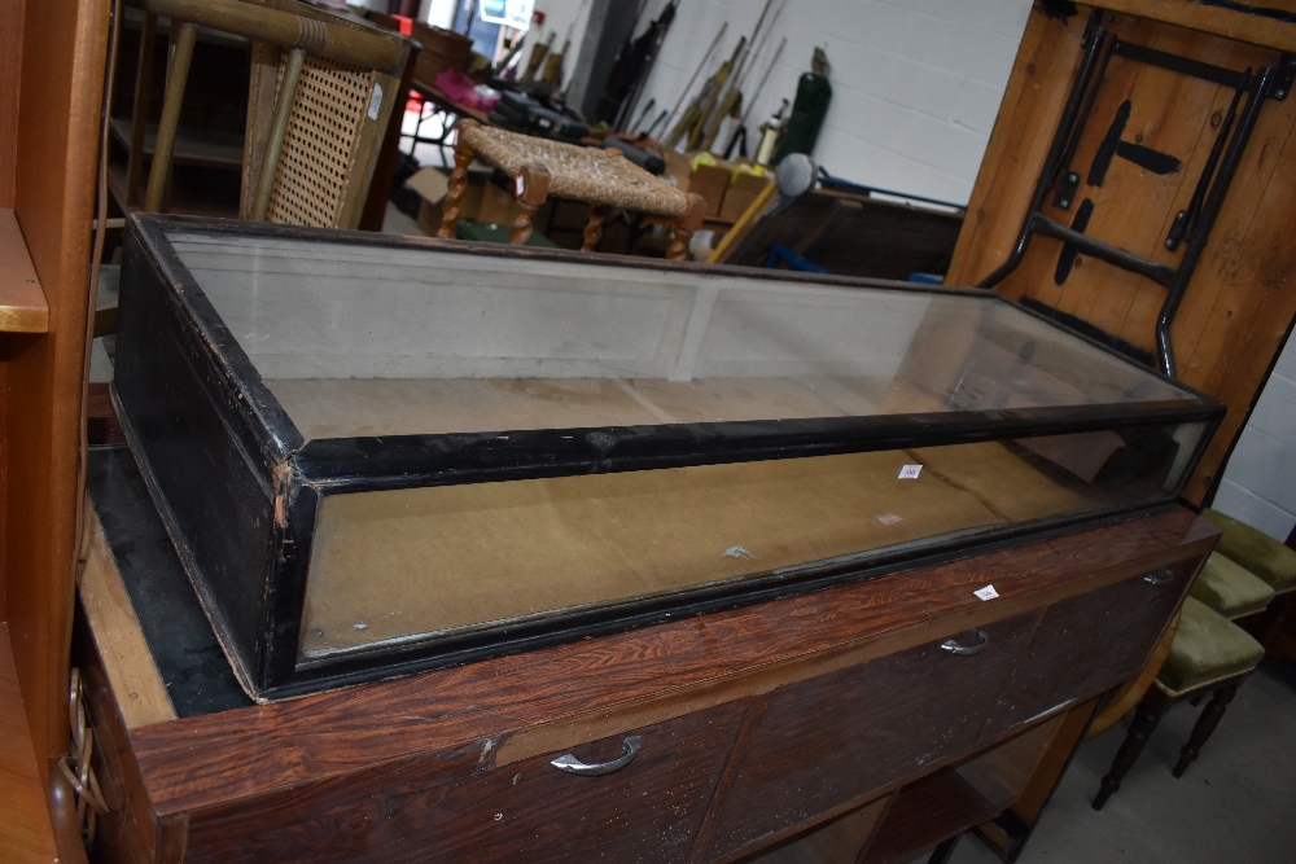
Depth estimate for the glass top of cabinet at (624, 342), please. I'd say 195.4 cm.
